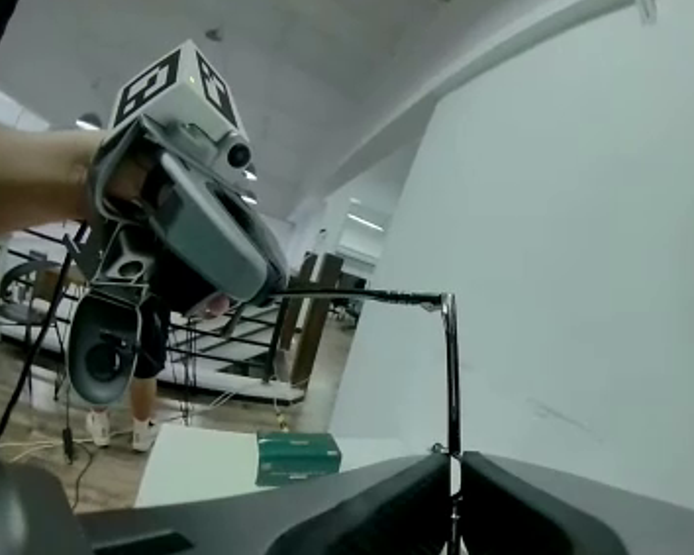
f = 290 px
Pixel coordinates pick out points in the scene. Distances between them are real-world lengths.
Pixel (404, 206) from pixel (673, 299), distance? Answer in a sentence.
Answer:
A string stretched from pixel (404, 206) to pixel (673, 299) would measure 1.098 m.
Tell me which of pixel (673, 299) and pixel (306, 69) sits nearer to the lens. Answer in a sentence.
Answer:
Looking at pixel (673, 299) and pixel (306, 69), the camera sits closer to pixel (673, 299).
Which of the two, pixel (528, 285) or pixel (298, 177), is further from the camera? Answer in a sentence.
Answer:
Of pixel (528, 285) and pixel (298, 177), the one farther from the camera is pixel (298, 177).
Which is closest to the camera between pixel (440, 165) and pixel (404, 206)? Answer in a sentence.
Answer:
Between pixel (440, 165) and pixel (404, 206), the one that comes first in depth is pixel (440, 165).
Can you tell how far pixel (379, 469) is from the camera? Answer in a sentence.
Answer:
The distance between the lens and pixel (379, 469) is 0.087 m.
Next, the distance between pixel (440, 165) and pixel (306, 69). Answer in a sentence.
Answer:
The distance of pixel (440, 165) from pixel (306, 69) is about 3.557 m.
